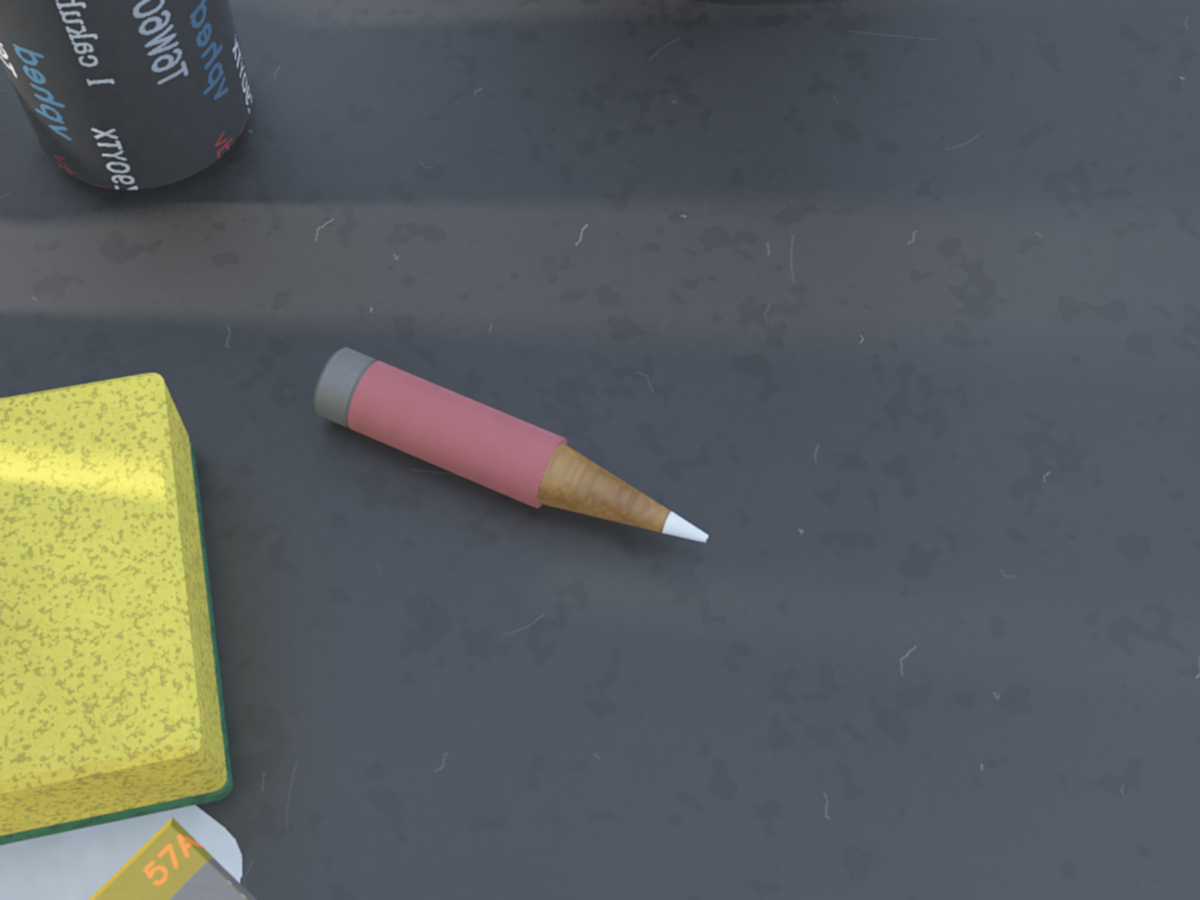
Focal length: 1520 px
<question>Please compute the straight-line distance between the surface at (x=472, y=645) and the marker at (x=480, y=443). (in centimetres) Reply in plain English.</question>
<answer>Around 4.8cm, point to point.</answer>
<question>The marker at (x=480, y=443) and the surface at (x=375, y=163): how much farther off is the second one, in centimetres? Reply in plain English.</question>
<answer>By about 6.0cm.</answer>
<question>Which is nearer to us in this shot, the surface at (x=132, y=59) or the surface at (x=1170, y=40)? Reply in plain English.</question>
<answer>That would be the surface at (x=132, y=59).</answer>
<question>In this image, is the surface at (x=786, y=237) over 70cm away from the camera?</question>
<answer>nope</answer>
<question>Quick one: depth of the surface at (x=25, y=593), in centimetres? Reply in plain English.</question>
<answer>Roughly 32.4cm.</answer>
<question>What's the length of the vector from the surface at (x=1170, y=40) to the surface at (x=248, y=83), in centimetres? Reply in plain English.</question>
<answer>They're about 27.3cm apart.</answer>
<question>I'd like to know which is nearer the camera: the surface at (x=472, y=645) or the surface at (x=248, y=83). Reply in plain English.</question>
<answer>the surface at (x=472, y=645)</answer>
